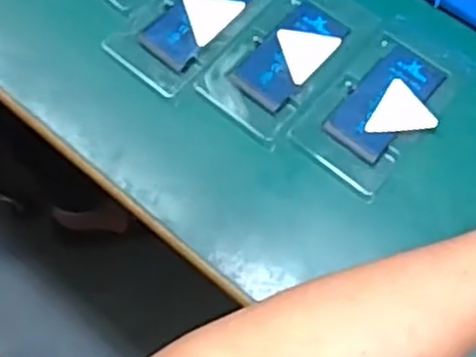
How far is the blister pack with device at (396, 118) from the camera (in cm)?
49.9
